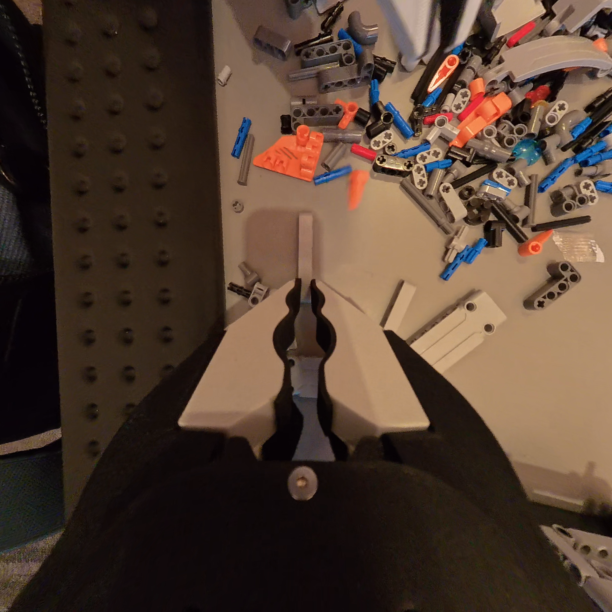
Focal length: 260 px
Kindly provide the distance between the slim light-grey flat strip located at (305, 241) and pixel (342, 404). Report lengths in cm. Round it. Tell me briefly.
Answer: Straight line: 11 cm.
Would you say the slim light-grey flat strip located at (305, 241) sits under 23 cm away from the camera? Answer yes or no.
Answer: Yes
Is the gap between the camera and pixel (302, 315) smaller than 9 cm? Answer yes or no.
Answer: No
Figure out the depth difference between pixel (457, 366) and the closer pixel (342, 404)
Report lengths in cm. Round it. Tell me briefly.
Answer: Just about 9 cm.
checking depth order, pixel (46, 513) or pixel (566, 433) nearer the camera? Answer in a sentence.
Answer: Pretty sure it's pixel (566, 433).
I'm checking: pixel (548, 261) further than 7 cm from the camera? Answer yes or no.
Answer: Yes
